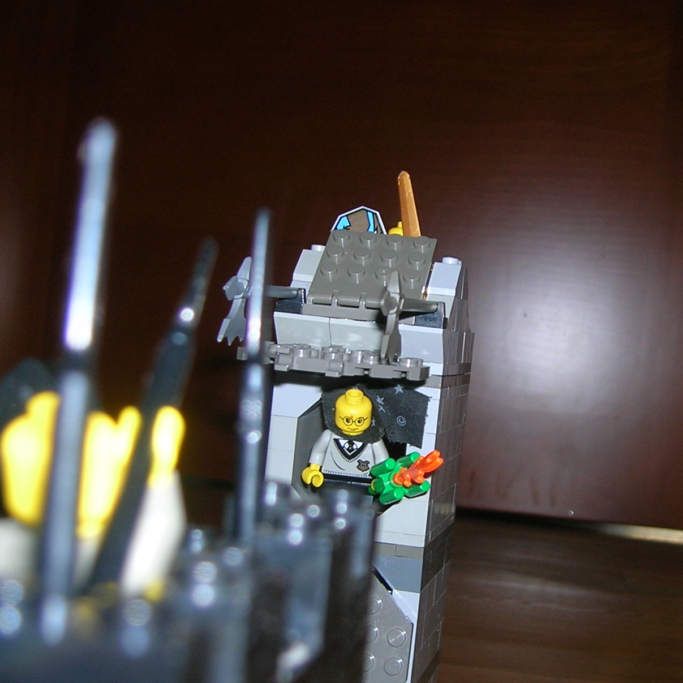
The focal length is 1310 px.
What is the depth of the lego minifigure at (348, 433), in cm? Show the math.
Opposite edges: (358, 388), (312, 487)
Physical size ≈ 3.1 cm
Size in pixels = √((358 - 312)² + (487 - 388)²) = 109 px
Distance from the camera = focal length × physical size / size in pixels = 1310 × 3.1 / 109 = 37.3 cm
